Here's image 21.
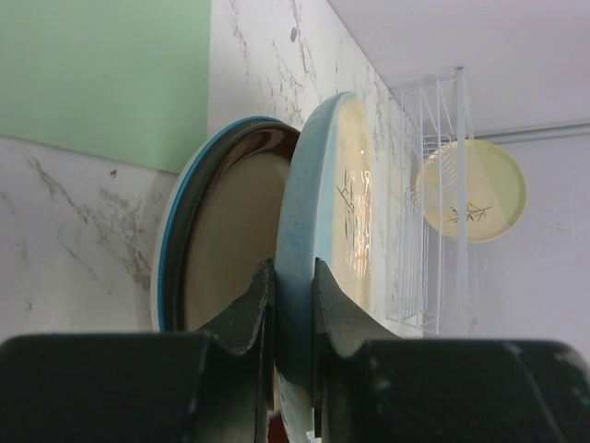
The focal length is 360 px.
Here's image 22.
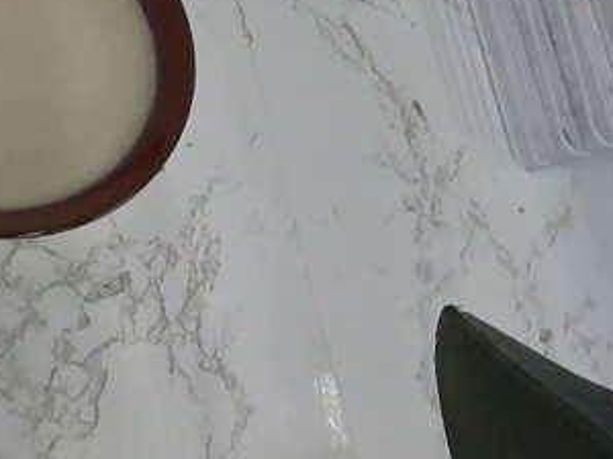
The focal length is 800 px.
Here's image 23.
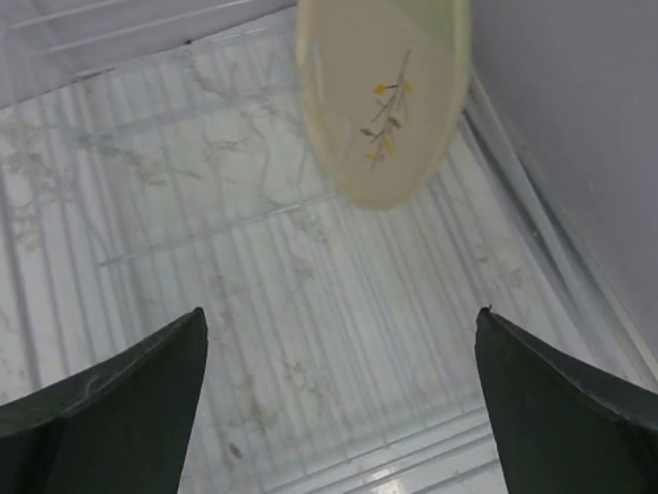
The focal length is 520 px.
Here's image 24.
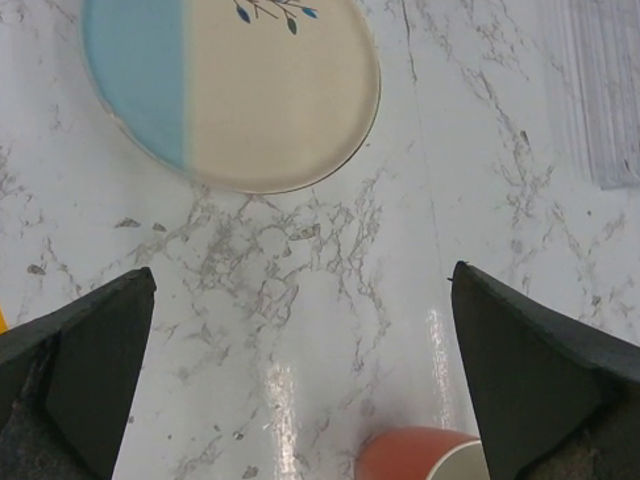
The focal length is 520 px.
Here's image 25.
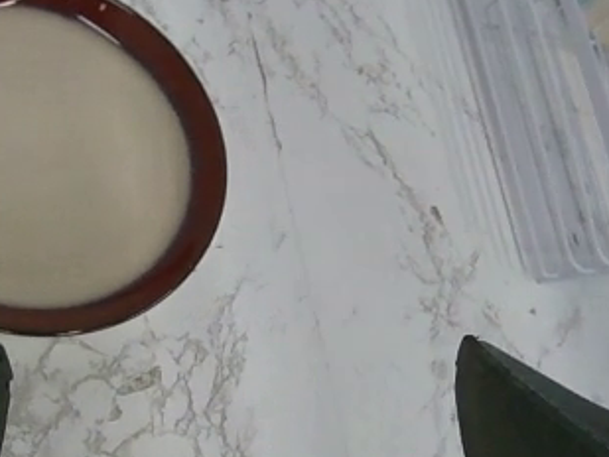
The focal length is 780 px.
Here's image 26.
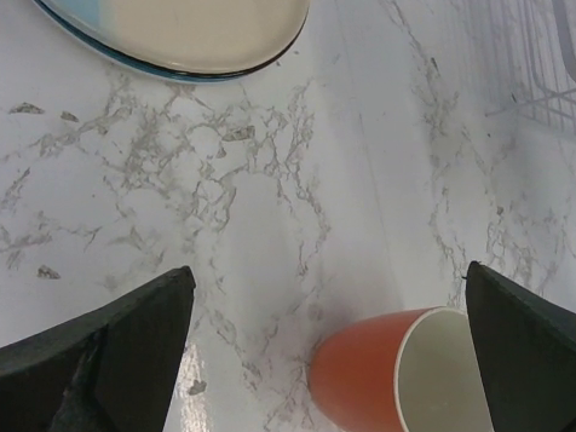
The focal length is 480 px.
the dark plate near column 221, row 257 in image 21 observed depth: 19.6 cm
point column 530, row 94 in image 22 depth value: 57.9 cm
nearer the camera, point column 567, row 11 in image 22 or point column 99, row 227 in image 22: point column 99, row 227 in image 22
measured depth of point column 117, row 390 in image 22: 37.0 cm
